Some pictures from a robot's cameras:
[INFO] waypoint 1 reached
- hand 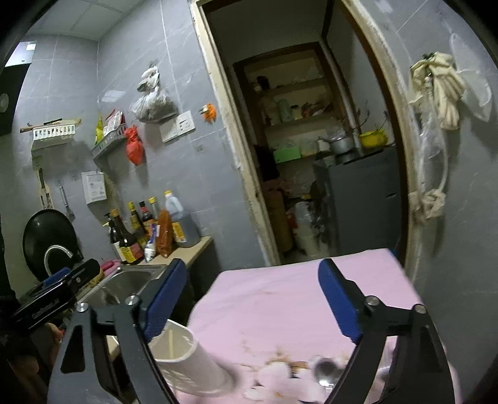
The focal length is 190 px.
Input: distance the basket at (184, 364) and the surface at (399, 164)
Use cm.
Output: Around 98.4 centimetres, point to point.
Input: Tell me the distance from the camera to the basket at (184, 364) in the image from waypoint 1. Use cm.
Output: Somewhere near 15.1 centimetres.
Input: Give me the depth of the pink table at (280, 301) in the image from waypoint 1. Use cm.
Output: It's 35.1 centimetres away.
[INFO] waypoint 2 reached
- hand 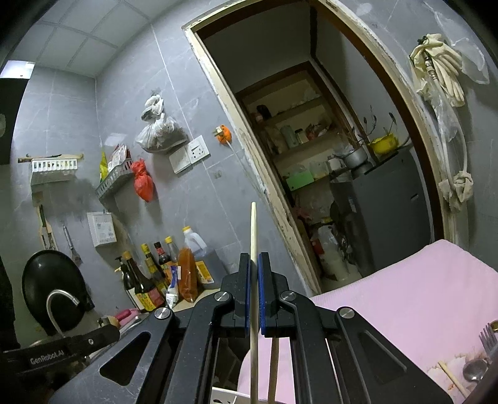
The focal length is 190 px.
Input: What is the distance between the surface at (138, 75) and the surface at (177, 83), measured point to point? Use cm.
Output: 33.0 centimetres
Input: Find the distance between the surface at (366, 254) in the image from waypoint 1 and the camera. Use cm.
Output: Maybe 40.3 centimetres.
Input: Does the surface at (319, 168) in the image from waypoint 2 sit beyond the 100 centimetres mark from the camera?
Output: Yes.
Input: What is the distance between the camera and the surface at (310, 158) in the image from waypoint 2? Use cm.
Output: I'd say 184.0 centimetres.
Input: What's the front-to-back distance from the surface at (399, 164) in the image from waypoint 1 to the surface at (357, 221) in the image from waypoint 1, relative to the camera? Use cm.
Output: Approximately 36.5 centimetres.
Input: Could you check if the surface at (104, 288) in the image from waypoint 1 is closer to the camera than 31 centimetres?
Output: No.
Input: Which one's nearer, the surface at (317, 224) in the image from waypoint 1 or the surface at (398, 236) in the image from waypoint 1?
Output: The surface at (398, 236) in the image from waypoint 1, I think.
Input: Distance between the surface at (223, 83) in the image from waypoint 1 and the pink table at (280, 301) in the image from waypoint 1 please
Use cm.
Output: 75.9 centimetres
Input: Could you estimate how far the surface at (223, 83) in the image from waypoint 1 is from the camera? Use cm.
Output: Close to 63.4 centimetres.
